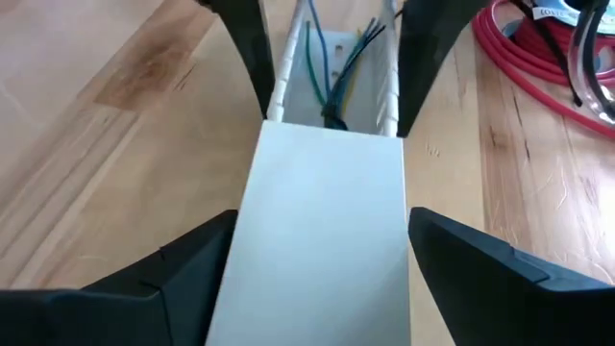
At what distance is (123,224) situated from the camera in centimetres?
14.0

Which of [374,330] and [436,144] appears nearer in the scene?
[374,330]

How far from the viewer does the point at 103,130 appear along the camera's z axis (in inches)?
6.48

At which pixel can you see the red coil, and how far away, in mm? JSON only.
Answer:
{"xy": [524, 66], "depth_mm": 202}

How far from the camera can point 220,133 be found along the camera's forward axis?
0.168 metres

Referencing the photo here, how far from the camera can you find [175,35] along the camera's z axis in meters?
0.205

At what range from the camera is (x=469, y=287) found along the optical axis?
7.6 centimetres

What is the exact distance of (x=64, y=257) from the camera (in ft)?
0.433

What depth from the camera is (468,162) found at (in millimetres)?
166

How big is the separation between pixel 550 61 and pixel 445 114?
0.285 feet

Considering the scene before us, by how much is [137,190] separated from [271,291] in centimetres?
9.9

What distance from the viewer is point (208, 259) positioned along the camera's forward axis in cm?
7.6

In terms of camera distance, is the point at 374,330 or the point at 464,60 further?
the point at 464,60

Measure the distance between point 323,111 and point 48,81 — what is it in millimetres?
161

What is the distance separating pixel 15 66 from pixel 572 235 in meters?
0.316

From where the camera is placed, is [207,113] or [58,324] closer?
[58,324]

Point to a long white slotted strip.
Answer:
[364, 113]

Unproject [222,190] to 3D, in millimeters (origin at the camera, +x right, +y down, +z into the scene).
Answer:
(-41, 8, 151)

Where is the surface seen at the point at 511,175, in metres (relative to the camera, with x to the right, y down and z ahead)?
(0.108, 0.001, 0.163)
